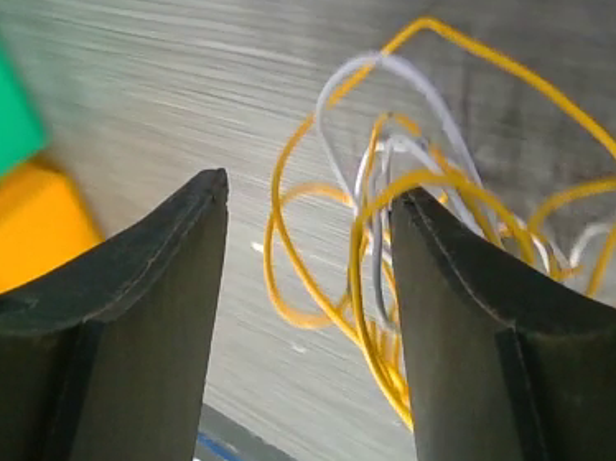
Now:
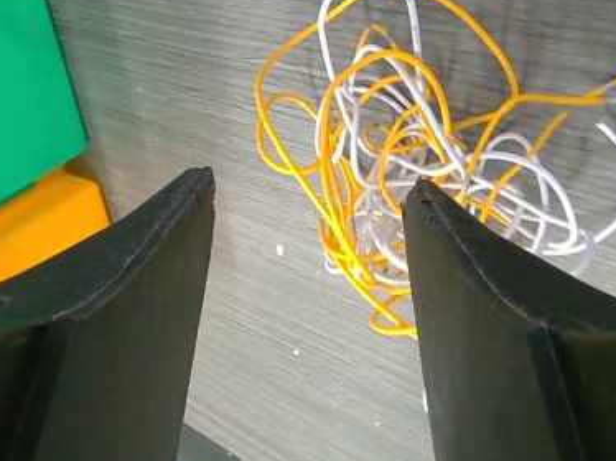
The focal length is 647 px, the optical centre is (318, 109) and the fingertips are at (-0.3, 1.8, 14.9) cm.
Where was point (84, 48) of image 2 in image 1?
[15, 34]
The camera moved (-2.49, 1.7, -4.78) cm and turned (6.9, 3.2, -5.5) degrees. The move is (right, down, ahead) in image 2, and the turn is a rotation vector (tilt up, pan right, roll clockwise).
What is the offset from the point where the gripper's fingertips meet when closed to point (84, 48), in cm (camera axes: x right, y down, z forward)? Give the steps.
In image 1: (15, 34)
Lens distortion: small
Without the rotation = (15, 34) rotated by (-6.9, -3.2, 5.5) degrees = (-22, 80)
Parallax in x = -22 − 84 = -106 px
Pixels from centre = -22 − 318 = -340 px
Depth = (focal length × move right − pixels from centre × move ahead) / parallax = (647 × (-2.49) − (-340) × (-4.78)) / (-106) = (-1611.03 − 1625.2) / (-106) = -3236.23 / (-106) = 30.5 cm
Right of the camera = (x − centre x) × depth / focal length = (84 − 318) × 30.5 / 647 = -11.0 cm
Down from the camera = (y − centre y) × depth / focal length = (48 − 109) × 30.5 / 647 = -2.9 cm
From the fingertips = (right, down, depth) − fingertips = (-11.0, -2.9, 30.5) − (-0.3, 1.8, 14.9) = (-10.7, -4.7, 15.6) cm
Between the fingers? no
